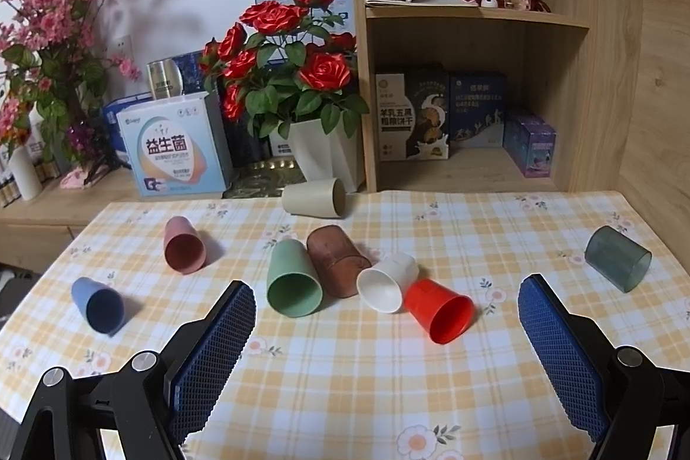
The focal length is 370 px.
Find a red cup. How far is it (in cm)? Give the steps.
Pixel: (440, 299)
Opposite edges: (419, 323), (457, 293)
Size in pixels = √((457 - 419)² + (323 - 293)²) = 48 px
Real size ≈ 5.3 cm
Depth = focal length · real size / size in pixels = 370 · 5.3 / 48 = 40.9 cm
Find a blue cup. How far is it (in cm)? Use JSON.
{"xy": [99, 302], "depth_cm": 38.8}
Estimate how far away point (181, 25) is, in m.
0.863
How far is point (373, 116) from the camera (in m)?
0.651
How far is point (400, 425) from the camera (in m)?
0.305
